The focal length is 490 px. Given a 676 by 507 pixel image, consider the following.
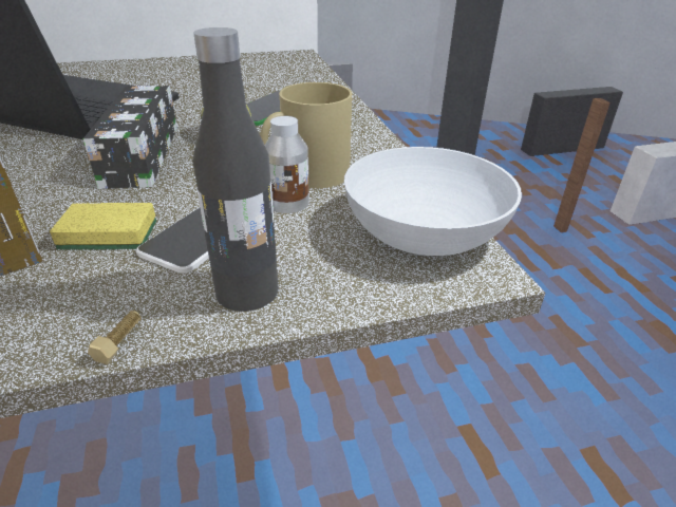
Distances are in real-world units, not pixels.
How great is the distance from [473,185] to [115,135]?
436 mm

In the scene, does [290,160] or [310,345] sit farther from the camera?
[290,160]

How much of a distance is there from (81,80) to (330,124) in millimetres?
649

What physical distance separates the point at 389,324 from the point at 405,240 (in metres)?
0.083

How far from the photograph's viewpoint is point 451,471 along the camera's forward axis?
4.368ft

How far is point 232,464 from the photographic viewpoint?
52.80 inches

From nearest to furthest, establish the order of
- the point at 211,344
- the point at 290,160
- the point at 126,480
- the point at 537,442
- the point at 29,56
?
the point at 211,344, the point at 290,160, the point at 29,56, the point at 126,480, the point at 537,442

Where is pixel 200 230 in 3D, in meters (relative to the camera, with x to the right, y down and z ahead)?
(-0.152, -0.025, 0.544)

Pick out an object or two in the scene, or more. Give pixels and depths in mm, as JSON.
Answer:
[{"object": "mug", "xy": [319, 128], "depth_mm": 598}, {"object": "bolt", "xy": [110, 343], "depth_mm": 394}, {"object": "box", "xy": [132, 137], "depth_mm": 602}, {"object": "bottle", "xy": [287, 166], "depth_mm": 557}]

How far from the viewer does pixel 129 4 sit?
1.098m

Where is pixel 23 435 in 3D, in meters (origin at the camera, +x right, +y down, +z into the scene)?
(-0.893, 0.518, 1.405)

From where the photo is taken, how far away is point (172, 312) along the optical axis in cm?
44.8

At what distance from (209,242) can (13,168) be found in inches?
17.48

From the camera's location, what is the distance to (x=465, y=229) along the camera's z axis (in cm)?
45.3

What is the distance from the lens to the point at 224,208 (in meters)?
0.388

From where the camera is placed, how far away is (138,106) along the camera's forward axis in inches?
27.19

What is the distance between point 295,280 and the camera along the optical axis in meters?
0.488

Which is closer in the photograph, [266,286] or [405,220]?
[266,286]
